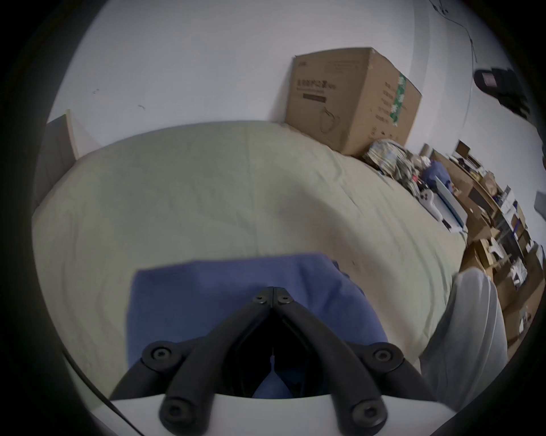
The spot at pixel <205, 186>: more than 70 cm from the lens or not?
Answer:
Nope
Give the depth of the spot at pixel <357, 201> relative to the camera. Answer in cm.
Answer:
Approximately 34.2 cm
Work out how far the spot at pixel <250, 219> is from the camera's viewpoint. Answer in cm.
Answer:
Approximately 25.2 cm
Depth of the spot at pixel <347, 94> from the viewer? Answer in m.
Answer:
Approximately 0.478 m
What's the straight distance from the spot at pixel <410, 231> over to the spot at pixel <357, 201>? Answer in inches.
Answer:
Approximately 6.1 in
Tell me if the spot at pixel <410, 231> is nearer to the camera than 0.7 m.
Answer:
Yep
